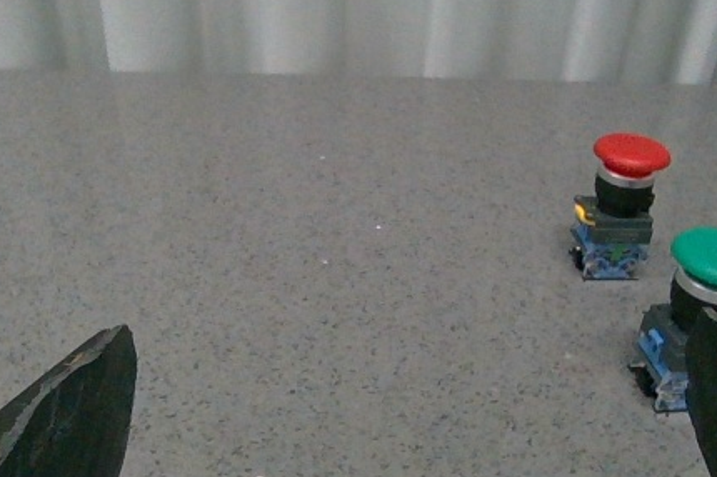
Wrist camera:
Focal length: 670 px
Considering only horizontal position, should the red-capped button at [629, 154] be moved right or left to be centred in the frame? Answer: left
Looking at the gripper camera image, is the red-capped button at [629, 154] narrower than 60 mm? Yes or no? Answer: yes
